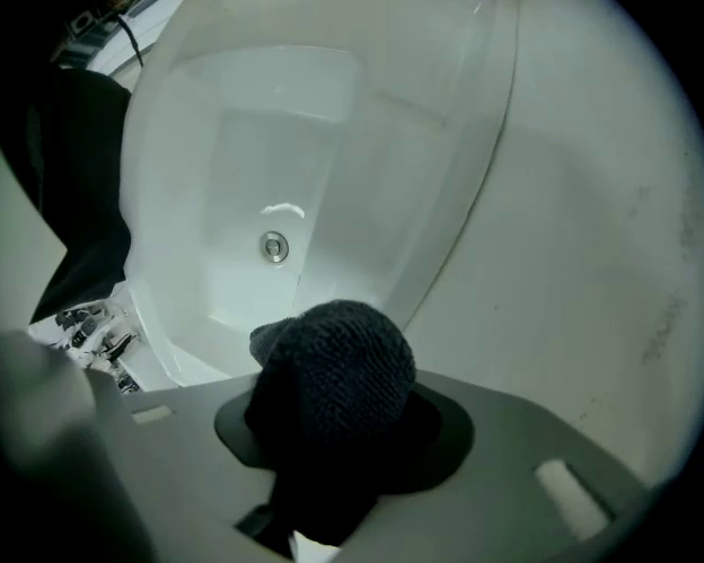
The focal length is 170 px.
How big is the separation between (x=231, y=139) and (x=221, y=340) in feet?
1.434

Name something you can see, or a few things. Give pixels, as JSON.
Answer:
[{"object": "dark knitted cloth", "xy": [341, 372]}]

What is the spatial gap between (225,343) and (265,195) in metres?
0.371

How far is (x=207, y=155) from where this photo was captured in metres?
0.194

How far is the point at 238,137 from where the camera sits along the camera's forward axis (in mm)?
178

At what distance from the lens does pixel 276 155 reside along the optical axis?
192mm

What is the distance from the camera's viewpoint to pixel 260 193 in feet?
0.712

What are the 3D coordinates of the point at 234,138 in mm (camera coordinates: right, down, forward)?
(-179, -221, 179)

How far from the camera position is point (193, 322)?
347mm

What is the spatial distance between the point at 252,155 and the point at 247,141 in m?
0.024

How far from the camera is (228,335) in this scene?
0.366 meters

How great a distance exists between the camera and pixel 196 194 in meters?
0.223

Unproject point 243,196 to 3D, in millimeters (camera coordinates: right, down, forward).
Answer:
(-170, -133, 221)

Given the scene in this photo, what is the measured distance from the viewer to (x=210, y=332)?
354 millimetres
